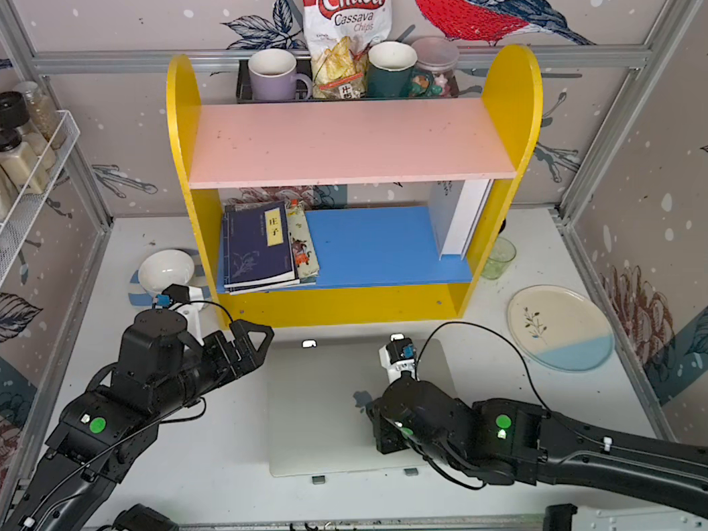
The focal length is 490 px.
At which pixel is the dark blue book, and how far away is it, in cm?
(257, 253), 92.9 cm
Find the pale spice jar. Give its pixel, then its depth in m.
(15, 156), 0.769 m
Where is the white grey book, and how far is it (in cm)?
(468, 212), 85.8 cm
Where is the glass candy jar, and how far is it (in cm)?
(437, 55), 85.8 cm
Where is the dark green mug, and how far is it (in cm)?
(391, 62), 86.4 cm
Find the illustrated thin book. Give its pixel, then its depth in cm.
(306, 259), 94.2 cm
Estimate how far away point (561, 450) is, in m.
0.490
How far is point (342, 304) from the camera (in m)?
1.026
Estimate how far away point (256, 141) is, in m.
0.774
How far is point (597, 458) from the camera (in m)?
0.476
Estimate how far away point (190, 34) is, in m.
0.926
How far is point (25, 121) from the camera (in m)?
0.811
